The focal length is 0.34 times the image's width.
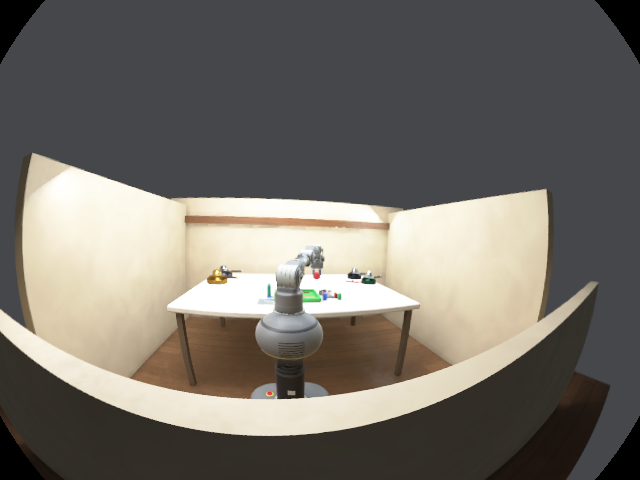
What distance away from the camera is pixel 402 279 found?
2.782m

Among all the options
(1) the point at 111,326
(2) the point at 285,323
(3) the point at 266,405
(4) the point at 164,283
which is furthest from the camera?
(4) the point at 164,283

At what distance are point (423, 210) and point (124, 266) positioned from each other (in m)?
3.072

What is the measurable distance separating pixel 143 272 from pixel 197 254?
43.93 inches

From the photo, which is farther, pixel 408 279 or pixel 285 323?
pixel 408 279

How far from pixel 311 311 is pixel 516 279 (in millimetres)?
1535

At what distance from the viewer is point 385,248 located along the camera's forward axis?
3237 mm

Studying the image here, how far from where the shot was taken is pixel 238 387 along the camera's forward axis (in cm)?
140.3

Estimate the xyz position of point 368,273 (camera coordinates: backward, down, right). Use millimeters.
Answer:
(-2341, 365, 529)

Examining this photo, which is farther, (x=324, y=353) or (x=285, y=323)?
(x=324, y=353)

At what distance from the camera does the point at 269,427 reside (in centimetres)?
19.1

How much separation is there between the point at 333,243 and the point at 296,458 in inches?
114.57

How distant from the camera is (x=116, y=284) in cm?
116.9

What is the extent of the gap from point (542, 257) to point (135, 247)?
124.91 inches

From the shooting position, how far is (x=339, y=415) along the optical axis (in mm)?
220

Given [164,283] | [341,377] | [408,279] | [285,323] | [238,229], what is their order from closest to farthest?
[285,323] → [341,377] → [164,283] → [408,279] → [238,229]

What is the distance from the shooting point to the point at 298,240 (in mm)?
2980

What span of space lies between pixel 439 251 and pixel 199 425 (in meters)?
2.375

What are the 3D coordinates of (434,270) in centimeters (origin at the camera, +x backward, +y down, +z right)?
(-214.7, 33.0, 123.9)

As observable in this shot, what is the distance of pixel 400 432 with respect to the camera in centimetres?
21.2

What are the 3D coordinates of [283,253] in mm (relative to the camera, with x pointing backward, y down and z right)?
(-2945, 183, -494)

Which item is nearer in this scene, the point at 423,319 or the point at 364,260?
the point at 423,319

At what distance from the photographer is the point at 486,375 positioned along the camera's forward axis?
251 millimetres
